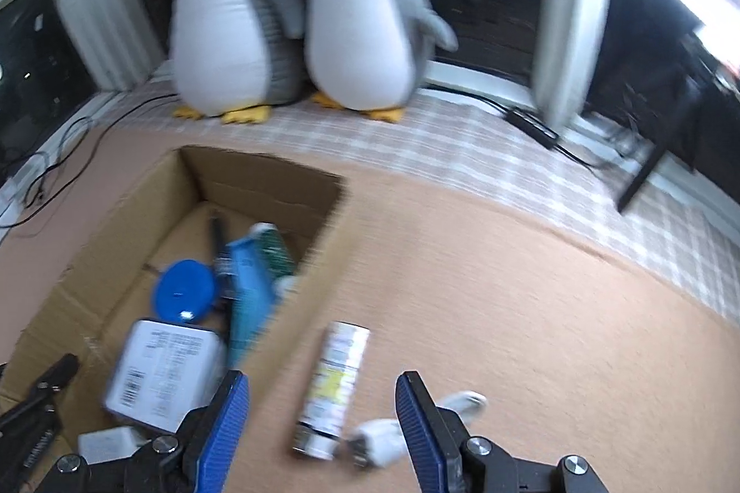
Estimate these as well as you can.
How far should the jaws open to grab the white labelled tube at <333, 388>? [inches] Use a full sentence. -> The white labelled tube at <333, 388> measures 1.0 inches across.
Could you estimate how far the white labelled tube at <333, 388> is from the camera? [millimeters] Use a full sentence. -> Measured from the camera, the white labelled tube at <333, 388> is 191 millimeters away.
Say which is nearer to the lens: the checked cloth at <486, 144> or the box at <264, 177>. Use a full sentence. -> Between the checked cloth at <486, 144> and the box at <264, 177>, the lens is nearest to the box.
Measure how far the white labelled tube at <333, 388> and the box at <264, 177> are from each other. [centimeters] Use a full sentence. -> The white labelled tube at <333, 388> and the box at <264, 177> are 15.0 centimeters apart.
